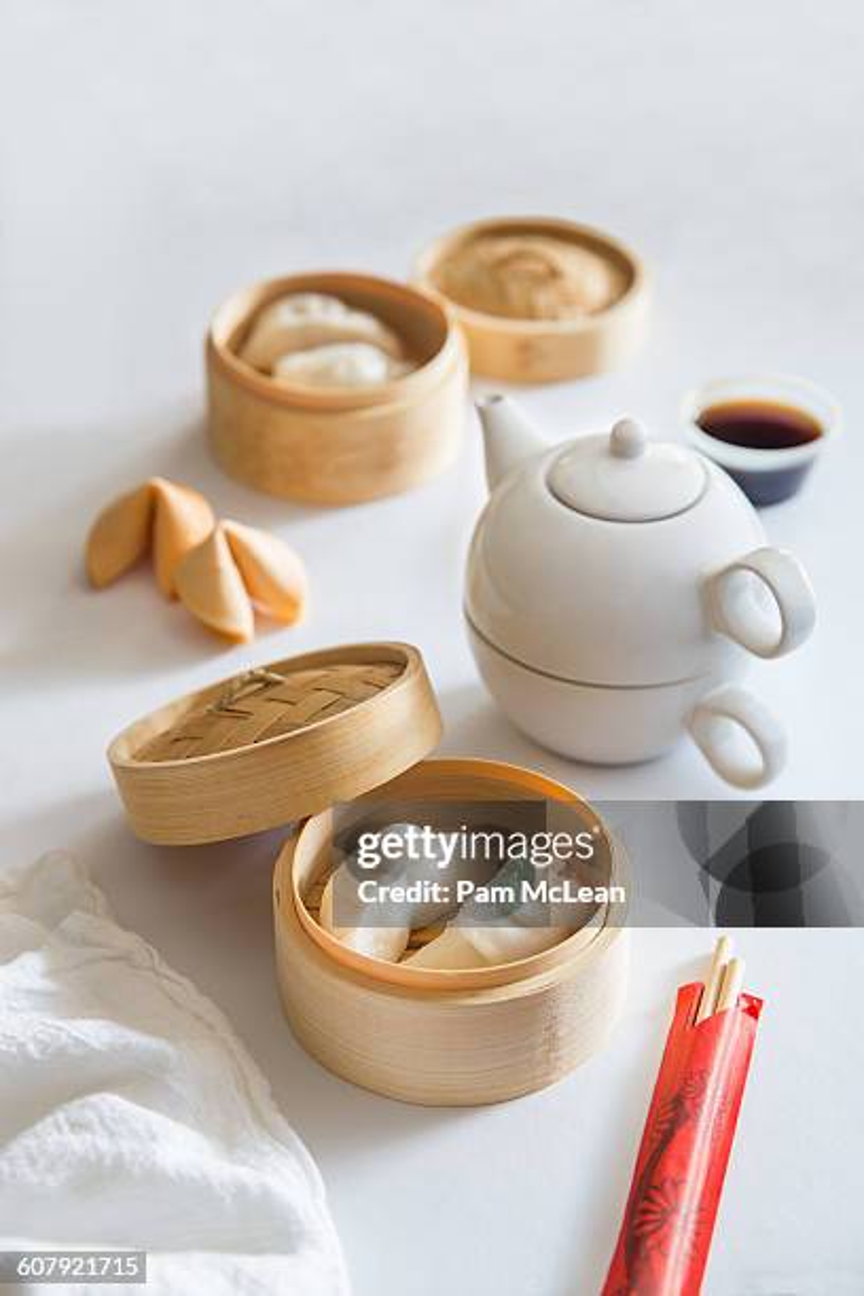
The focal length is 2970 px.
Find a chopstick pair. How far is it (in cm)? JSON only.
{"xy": [689, 1136], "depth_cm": 106.1}
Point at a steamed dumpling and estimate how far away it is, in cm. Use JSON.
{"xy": [494, 937], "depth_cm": 110.8}
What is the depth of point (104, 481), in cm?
149.4
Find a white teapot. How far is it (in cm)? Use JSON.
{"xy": [627, 596], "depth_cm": 119.4}
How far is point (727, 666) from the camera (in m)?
1.219
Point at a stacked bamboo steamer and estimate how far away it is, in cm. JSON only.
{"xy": [371, 759], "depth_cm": 114.3}
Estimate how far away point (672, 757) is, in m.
1.277
